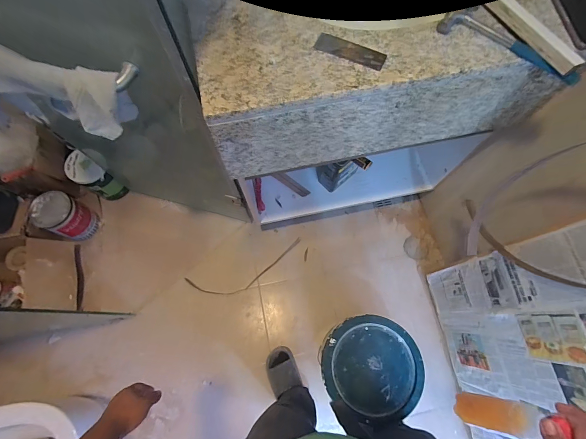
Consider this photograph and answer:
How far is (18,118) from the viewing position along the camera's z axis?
113.7cm

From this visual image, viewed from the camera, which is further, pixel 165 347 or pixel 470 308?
pixel 165 347

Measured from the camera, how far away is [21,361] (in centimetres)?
127.4

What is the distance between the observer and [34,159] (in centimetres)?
123.4

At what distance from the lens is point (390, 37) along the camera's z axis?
1.899 feet

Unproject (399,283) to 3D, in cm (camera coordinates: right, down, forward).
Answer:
(47.9, 29.0, 135.5)

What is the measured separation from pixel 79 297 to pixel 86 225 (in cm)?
32.5

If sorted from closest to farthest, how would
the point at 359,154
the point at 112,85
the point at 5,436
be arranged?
the point at 112,85 → the point at 359,154 → the point at 5,436

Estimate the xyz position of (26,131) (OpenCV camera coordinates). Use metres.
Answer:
(-1.049, -0.345, 1.181)

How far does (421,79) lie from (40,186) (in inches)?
59.22

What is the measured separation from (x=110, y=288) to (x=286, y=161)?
3.702 ft

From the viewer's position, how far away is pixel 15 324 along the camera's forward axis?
4.175 feet

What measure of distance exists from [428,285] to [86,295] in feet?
4.980

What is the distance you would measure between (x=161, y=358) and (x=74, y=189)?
2.853 ft

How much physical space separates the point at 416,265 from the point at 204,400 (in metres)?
1.068

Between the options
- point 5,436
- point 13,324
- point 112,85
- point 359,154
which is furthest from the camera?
point 13,324

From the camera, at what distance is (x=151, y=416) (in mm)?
1163

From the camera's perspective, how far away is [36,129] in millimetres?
1213

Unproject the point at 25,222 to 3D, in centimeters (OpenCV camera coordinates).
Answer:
(-111.7, 1.1, 125.3)

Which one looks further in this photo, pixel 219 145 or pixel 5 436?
pixel 5 436

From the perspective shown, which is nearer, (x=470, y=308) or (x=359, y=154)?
(x=359, y=154)

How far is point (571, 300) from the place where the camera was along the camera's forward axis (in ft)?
2.110

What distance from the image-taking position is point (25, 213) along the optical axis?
49.41 inches
